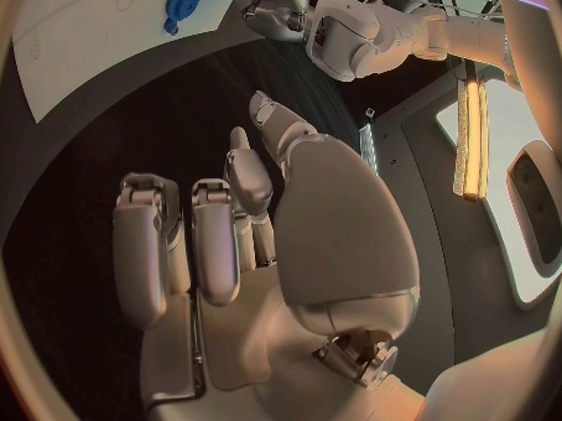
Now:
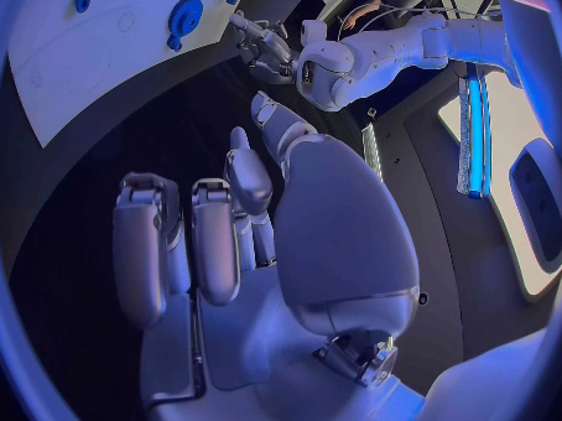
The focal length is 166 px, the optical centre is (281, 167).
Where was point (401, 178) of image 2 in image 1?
[397, 180]
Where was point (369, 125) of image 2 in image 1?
[367, 125]
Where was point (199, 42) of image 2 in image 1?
[197, 28]
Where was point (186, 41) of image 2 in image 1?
[183, 25]
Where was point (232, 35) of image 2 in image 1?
[230, 24]
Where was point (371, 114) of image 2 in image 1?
[370, 114]
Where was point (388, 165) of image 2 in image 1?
[384, 166]
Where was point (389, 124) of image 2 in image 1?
[387, 125]
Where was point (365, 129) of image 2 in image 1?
[363, 129]
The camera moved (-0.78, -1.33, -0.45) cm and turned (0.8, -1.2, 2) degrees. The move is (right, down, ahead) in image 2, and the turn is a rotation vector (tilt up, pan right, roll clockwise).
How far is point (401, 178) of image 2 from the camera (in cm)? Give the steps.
Match in image 1: (397, 180)
Lens distortion: too large to triangulate
Depth ≈ 169.1 cm
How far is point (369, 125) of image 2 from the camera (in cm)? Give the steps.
Match in image 1: (367, 125)
Lens distortion: too large to triangulate
Depth ≈ 276.1 cm
